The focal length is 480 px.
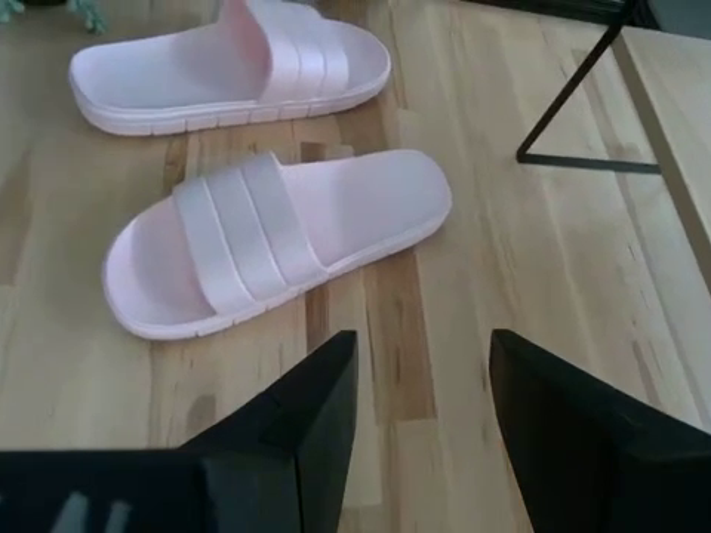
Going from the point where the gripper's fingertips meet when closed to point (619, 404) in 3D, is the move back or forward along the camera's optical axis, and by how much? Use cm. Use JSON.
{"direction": "back", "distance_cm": 4.1}

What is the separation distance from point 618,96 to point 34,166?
0.559 metres

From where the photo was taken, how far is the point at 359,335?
34.0 cm

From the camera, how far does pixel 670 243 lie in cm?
43.6

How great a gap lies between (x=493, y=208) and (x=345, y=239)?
149mm

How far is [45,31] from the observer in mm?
402

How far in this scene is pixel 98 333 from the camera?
1.013 ft

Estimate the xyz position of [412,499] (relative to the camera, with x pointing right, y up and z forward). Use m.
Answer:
(0.036, -0.147, 0.299)

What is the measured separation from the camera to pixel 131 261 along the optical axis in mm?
306

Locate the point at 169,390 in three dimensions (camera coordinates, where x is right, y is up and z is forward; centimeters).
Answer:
(-11.4, -7.6, 30.2)

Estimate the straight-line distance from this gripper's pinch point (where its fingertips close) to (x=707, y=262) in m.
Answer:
0.220

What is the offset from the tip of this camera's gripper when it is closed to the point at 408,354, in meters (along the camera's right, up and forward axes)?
(0.020, -0.044, 0.232)

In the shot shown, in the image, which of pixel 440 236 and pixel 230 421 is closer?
pixel 230 421

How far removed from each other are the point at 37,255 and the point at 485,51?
0.449m

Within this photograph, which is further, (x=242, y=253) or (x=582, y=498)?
(x=242, y=253)

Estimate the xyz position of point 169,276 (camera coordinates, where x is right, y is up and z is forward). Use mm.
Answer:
(-117, -6, 311)

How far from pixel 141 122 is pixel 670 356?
0.459 metres

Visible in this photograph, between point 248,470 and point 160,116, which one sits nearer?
point 248,470

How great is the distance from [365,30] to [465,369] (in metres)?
0.315

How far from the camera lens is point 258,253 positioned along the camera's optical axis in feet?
0.950

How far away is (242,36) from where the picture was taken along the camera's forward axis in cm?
39.9

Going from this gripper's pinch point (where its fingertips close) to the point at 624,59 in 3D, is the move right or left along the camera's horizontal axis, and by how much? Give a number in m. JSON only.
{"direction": "right", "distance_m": 0.163}

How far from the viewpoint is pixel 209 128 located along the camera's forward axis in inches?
15.32

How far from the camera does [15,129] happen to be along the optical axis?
35.9cm

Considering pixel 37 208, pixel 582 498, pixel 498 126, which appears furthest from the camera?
pixel 498 126

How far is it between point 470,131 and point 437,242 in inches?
5.20

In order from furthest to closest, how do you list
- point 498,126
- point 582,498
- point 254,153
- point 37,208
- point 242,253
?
point 498,126 → point 254,153 → point 37,208 → point 242,253 → point 582,498
